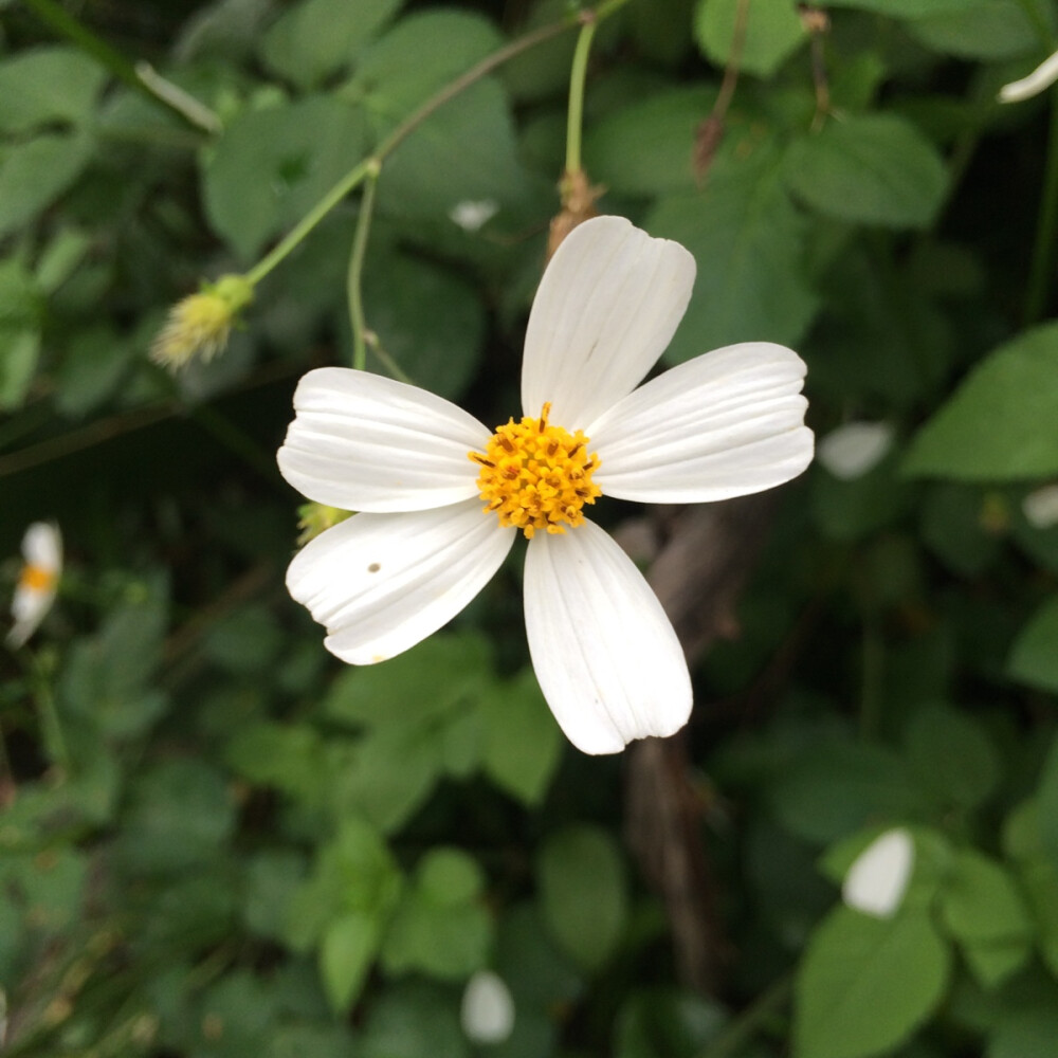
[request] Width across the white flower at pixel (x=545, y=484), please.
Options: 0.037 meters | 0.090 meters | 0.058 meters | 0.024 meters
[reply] 0.037 meters
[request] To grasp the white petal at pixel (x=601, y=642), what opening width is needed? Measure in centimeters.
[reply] 1.0 centimeters
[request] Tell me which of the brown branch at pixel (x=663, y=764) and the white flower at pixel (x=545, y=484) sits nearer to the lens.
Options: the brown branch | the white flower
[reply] the white flower
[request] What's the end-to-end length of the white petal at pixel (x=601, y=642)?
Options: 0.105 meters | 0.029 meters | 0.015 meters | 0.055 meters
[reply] 0.015 meters
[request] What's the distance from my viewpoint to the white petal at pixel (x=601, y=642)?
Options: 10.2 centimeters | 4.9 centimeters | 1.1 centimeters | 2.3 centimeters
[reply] 10.2 centimeters
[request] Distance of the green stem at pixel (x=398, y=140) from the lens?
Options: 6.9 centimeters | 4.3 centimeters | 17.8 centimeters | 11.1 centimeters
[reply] 11.1 centimeters
